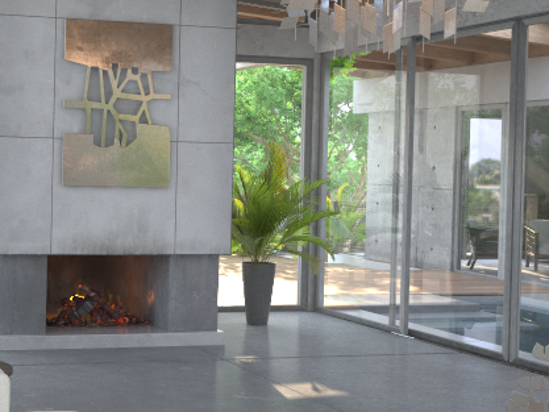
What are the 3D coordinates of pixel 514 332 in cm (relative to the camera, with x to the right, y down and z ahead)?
(188, 100, 962)

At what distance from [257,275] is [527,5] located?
11.8 feet

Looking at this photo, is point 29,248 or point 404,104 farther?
point 404,104

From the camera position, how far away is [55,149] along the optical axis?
9277mm

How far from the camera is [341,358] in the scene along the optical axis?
9502mm

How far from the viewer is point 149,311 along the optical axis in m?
10.3

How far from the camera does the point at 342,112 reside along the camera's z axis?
12.1 meters

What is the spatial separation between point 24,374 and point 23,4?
297cm

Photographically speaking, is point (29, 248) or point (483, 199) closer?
point (29, 248)

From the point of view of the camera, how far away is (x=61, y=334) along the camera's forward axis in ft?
30.8

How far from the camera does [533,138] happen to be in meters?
9.43

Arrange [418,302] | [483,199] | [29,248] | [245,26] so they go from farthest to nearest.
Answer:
[245,26]
[418,302]
[483,199]
[29,248]

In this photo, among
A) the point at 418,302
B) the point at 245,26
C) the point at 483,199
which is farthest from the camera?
the point at 245,26

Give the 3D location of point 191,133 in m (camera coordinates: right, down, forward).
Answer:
(-0.69, -0.61, 9.75)

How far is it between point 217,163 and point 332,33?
5.53 m

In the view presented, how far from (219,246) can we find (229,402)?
8.30 ft

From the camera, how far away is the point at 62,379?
8.03 metres

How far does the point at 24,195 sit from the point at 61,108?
2.50ft

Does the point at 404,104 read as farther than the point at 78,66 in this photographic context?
Yes

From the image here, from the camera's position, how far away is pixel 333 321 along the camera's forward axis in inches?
464

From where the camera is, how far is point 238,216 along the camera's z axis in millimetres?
11596

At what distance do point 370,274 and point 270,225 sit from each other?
3.79 ft

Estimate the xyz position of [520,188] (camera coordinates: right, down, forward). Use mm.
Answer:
(1920, -137, 9558)
